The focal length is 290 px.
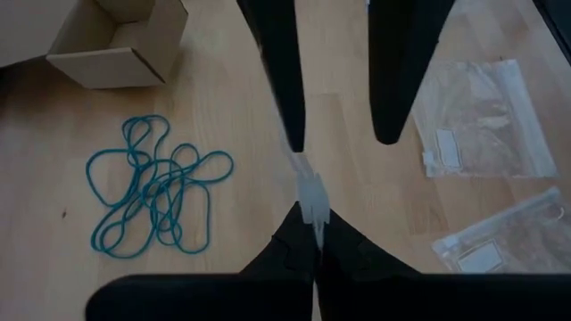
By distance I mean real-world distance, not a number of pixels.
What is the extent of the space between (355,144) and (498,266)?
18.8cm

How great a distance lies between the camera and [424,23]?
8.4 centimetres

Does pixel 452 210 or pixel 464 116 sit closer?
pixel 452 210

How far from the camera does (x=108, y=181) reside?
0.292m

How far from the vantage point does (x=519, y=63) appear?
386 millimetres

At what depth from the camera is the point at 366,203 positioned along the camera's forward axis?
0.988 feet

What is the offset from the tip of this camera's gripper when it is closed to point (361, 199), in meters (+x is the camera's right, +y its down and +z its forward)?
(0.068, 0.019, 0.193)

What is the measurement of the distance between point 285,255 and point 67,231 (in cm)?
29.7

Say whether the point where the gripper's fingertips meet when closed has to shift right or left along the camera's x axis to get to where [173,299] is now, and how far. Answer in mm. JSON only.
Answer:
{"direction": "left", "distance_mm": 24}

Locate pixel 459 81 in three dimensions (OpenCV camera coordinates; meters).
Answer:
(0.221, -0.105, 0.368)

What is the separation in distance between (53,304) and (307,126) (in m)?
0.292

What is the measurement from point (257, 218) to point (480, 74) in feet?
1.119

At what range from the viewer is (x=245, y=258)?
0.900 ft

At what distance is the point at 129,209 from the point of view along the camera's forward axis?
28.3 cm

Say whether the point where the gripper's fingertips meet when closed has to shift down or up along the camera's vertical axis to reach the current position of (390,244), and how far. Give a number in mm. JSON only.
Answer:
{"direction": "down", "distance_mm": 62}

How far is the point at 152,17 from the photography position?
0.278 meters

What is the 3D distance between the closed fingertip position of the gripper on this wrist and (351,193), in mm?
204

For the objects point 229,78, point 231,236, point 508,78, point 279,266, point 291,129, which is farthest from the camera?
point 508,78

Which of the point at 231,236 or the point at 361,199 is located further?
the point at 361,199

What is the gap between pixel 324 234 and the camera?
8.1 centimetres

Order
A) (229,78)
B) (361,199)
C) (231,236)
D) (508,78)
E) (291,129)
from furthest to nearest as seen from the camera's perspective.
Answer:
(508,78) > (229,78) > (361,199) > (231,236) > (291,129)

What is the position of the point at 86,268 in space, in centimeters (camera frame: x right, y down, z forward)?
(-18.4, 9.7, 26.1)

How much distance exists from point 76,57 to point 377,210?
33.3cm

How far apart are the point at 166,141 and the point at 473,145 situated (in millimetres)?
349

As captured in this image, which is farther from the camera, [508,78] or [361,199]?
[508,78]

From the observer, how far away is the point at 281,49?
8.4 centimetres

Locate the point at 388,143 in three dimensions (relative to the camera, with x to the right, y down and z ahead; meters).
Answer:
(0.036, -0.007, 0.102)
